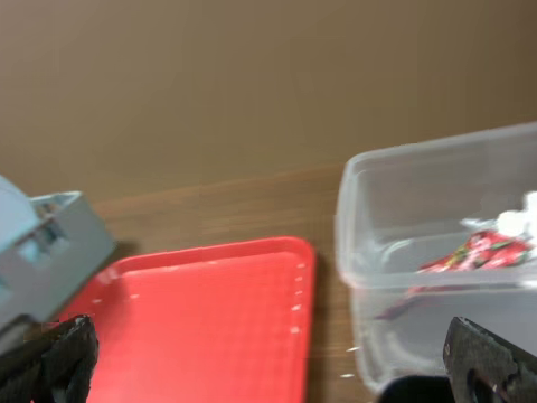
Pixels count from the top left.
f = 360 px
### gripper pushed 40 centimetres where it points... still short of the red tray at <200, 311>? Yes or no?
No.

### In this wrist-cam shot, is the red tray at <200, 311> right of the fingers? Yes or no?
No.

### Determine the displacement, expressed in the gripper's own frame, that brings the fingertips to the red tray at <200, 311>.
7.5 centimetres to the left / 19.3 centimetres down / 22.6 centimetres forward.

